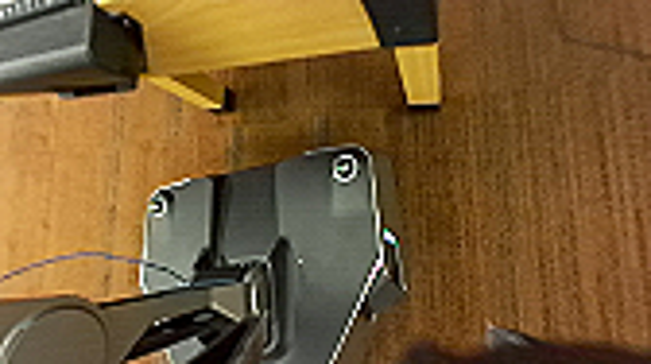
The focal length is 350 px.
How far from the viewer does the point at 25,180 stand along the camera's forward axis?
1708mm

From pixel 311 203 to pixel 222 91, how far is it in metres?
0.62

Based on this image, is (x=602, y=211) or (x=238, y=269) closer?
(x=238, y=269)

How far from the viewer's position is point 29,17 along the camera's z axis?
1.415ft

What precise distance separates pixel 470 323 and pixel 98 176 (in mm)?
1505

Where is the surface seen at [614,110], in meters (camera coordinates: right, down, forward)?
(0.657, -0.163, 0.794)

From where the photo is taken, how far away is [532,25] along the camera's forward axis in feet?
2.89

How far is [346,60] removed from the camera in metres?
1.07

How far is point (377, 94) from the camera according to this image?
1.02m

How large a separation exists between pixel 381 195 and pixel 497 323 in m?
0.43

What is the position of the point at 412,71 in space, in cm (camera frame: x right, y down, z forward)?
(18.5, -23.3, 73.6)

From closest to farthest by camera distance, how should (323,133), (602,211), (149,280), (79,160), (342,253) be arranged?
(342,253)
(602,211)
(149,280)
(323,133)
(79,160)

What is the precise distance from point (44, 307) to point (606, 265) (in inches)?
38.36

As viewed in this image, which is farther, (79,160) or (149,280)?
(79,160)

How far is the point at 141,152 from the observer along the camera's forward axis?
1.39 meters

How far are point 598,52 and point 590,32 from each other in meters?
0.05

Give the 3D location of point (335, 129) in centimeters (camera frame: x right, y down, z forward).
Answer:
(3.2, -15.9, 106.2)

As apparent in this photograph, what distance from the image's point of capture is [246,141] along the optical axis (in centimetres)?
119.2

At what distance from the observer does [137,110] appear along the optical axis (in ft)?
4.71

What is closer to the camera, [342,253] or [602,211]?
[342,253]

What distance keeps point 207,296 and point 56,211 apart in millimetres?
1419

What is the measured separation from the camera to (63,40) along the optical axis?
15.59 inches

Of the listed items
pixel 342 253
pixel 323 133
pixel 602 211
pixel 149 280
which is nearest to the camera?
pixel 342 253
